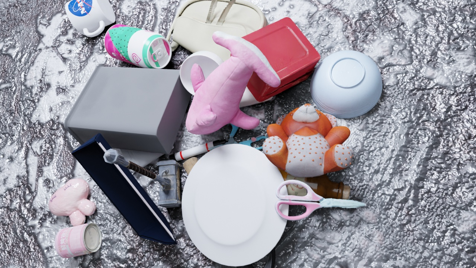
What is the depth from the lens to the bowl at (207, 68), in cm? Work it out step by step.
Edges: (215, 54), (185, 89)
Real size across the line of sight ≈ 10.3 cm
Size in the image = sqrt((215 - 185)^2 + (89 - 54)^2) = 46 px
Focal length ≈ 340 px
Depth = focal length * real size / size in the image = 340 * 10.3 / 46 = 76.1 cm
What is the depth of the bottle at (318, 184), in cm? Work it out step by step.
Edges: (283, 178), (350, 187)
Real size across the line of sight ≈ 13.4 cm
Size in the image = sqrt((350 - 283)^2 + (187 - 178)^2) = 68 px
Depth = focal length * real size / size in the image = 340 * 13.4 / 68 = 67.0 cm
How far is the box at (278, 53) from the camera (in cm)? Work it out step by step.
Edges: (247, 86), (316, 50)
Real size across the line of sight ≈ 16.7 cm
Size in the image = sqrt((316 - 247)^2 + (86 - 50)^2) = 78 px
Depth = focal length * real size / size in the image = 340 * 16.7 / 78 = 72.8 cm
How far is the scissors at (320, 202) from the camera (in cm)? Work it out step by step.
Edges: (275, 203), (365, 203)
Real size across the line of sight ≈ 16.6 cm
Size in the image = 365 - 275 = 90 px
Depth = focal length * real size / size in the image = 340 * 16.6 / 90 = 62.7 cm
